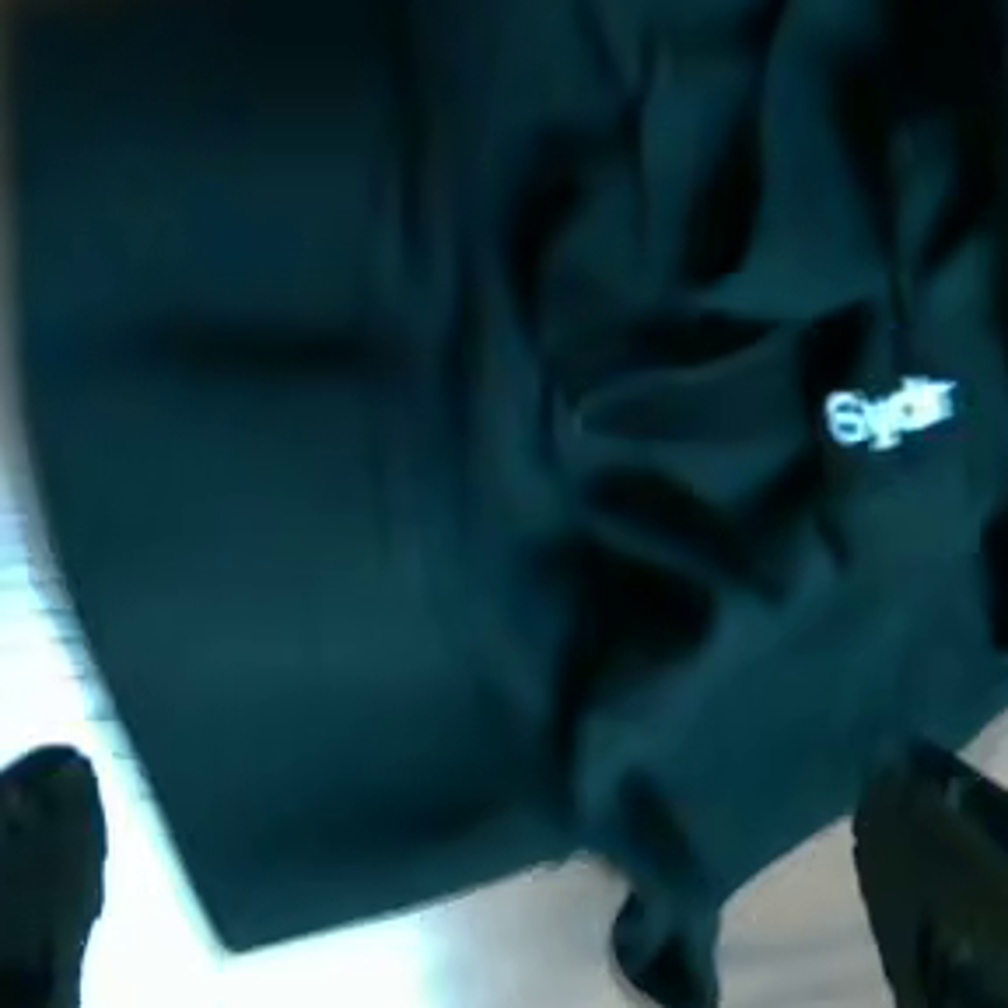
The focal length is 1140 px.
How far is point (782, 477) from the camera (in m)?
0.222
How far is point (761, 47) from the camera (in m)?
0.212
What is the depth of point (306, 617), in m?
0.203
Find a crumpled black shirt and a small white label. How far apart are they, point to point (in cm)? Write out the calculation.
Crumpled black shirt: pixel (761, 295), depth ~ 20.1 cm
Small white label: pixel (890, 418), depth ~ 21.1 cm
Gap in the image plane ~ 3.4 cm
Depth gap = 21.1 - 20.1 = 1.0 cm
Straight-line distance = sqrt(gap in the image plane**2 + depth gap**2) = sqrt(3.4**2 + 1.0**2) = 3.5 cm
